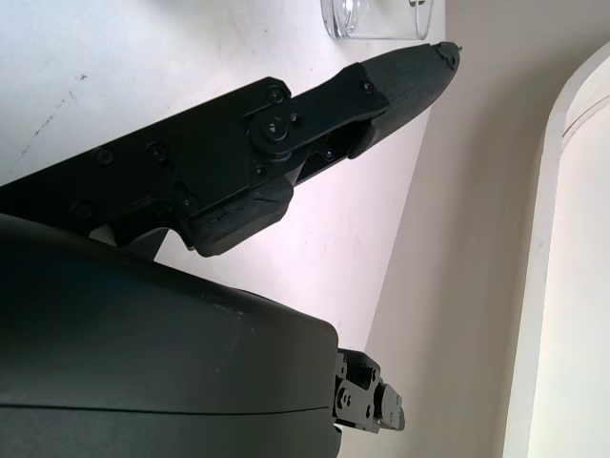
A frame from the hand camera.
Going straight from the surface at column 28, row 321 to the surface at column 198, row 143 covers 4cm.
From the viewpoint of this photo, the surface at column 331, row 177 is 41cm away.
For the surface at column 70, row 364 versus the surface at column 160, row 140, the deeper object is the surface at column 160, row 140.
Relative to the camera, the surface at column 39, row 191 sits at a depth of 7cm.
